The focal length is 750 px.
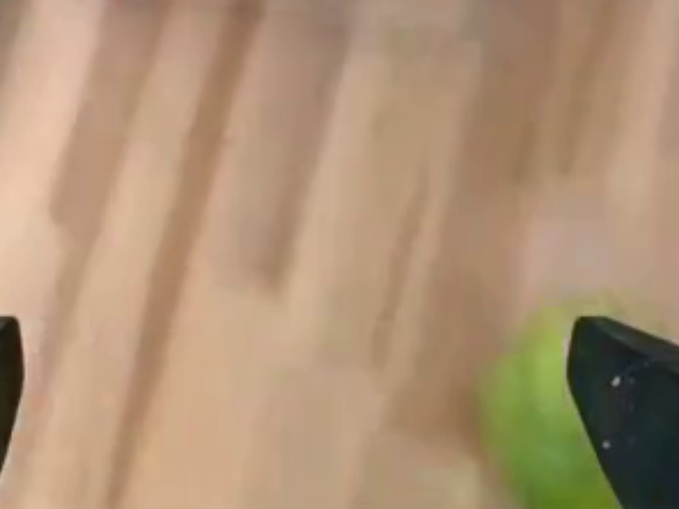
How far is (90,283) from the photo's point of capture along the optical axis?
32.1 cm

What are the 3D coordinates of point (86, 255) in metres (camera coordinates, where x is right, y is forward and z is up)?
(-0.114, 0.323, -0.001)

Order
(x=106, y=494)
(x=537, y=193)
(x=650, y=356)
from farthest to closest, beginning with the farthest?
(x=537, y=193) → (x=106, y=494) → (x=650, y=356)

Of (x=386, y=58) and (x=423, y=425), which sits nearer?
(x=423, y=425)

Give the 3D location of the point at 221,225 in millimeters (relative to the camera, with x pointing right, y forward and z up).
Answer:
(-53, 327, 13)

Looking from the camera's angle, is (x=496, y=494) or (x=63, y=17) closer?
(x=496, y=494)

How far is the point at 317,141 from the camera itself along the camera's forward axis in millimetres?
335

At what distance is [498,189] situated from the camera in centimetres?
33.0

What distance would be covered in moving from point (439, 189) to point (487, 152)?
0.027 metres

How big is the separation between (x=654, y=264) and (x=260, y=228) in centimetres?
16.4

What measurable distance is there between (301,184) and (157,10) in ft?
0.375

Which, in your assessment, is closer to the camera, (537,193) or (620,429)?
(620,429)

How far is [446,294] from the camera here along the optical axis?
1.052 ft

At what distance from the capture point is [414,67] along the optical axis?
342 mm

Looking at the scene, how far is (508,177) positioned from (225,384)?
0.150m

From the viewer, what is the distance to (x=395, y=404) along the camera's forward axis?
0.311m

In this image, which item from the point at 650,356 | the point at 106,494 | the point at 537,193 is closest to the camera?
the point at 650,356

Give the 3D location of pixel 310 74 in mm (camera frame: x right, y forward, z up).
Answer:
(-14, 342, 83)

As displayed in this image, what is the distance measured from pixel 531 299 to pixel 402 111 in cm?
9.8

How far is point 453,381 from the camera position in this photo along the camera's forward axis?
0.313 m

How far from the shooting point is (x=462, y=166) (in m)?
0.333

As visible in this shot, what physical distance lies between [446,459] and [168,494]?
0.113 meters

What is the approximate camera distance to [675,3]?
1.147 feet
